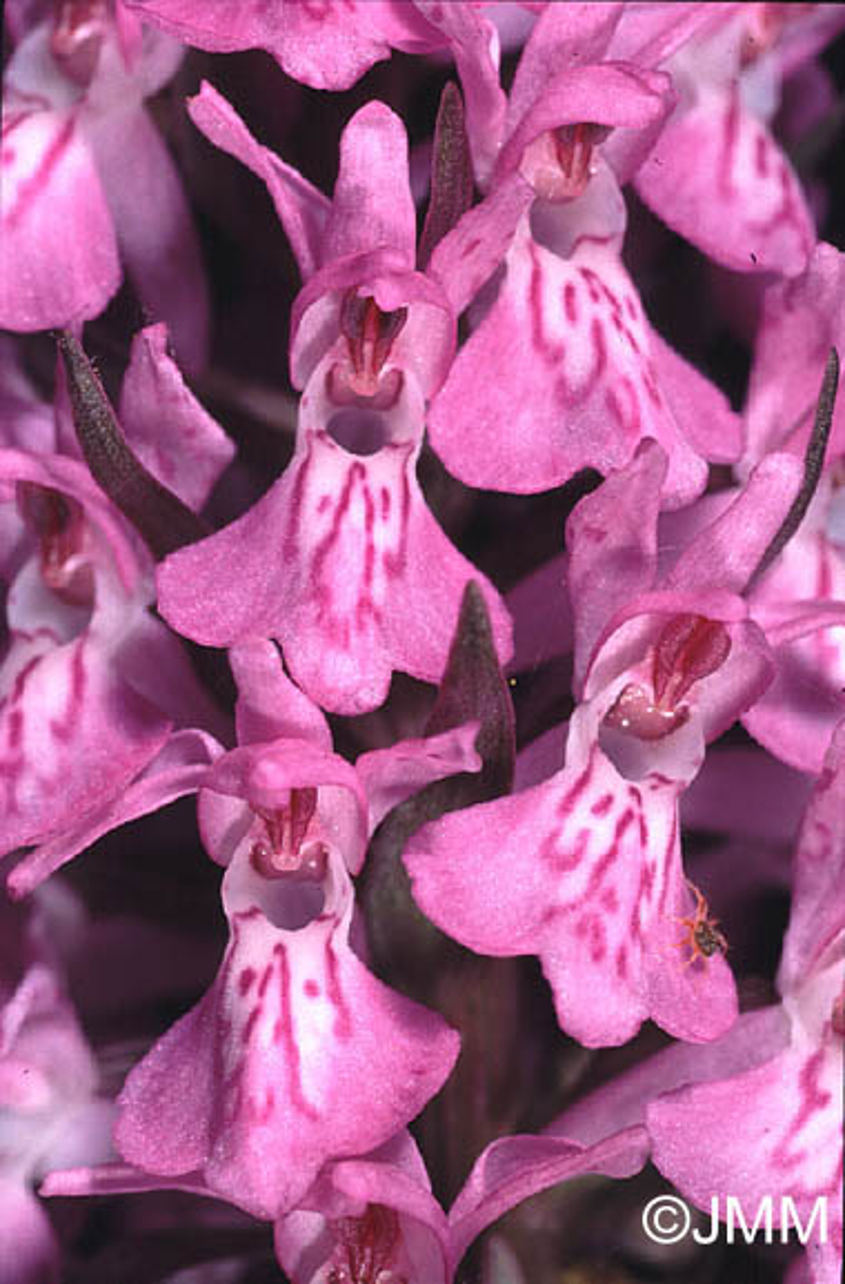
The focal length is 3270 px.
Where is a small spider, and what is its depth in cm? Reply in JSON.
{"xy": [701, 933], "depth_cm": 8.7}
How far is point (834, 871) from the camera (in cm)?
9.2
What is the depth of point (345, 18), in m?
0.089
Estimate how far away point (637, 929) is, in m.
0.086
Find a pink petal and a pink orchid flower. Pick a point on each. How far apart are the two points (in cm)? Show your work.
Pink petal: at (281, 1058), depth ≈ 8.5 cm
Pink orchid flower: at (350, 435), depth ≈ 9.0 cm
Offset in the image plane ≈ 1.7 cm
Depth offset = 9.0 - 8.5 = 0.5 cm
Straight-line distance = √(offset in the image plane² + depth offset²) = √(1.7² + 0.5²) = 1.8 cm
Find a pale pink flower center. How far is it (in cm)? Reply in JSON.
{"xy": [670, 677], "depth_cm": 8.9}
